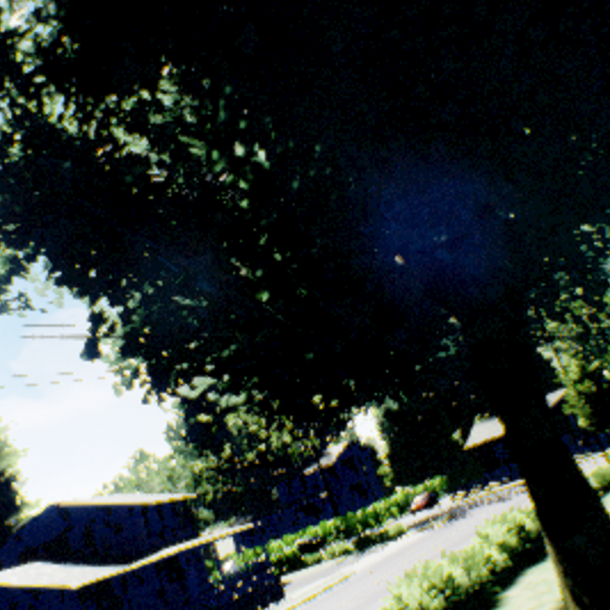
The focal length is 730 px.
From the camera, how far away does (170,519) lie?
2143 inches

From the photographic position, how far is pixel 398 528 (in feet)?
181

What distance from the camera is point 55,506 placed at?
164ft

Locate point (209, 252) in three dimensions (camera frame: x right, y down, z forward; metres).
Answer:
(-1.31, -0.73, 9.82)

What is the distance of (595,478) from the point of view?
35960mm

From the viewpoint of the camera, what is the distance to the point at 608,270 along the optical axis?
2430 cm

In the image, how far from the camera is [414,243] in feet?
40.4

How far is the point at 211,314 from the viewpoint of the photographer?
18879 millimetres

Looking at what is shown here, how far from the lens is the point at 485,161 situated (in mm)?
11650

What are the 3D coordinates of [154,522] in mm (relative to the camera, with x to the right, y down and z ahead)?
(-10623, 15020, 51800)

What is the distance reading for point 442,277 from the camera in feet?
58.0

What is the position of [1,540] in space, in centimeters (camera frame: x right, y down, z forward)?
(-2732, 2091, 6614)
